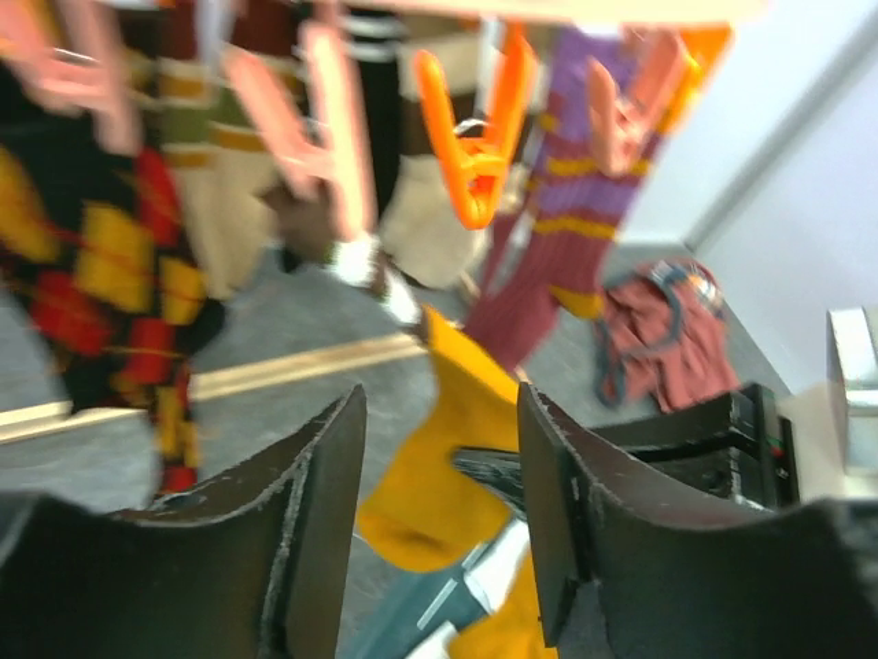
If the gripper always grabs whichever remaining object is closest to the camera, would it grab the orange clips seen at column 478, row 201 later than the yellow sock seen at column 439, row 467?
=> No
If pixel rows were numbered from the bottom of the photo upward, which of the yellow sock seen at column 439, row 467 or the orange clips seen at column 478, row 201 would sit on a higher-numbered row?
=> The orange clips
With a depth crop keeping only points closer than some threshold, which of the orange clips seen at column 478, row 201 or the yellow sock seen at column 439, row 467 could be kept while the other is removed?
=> The orange clips
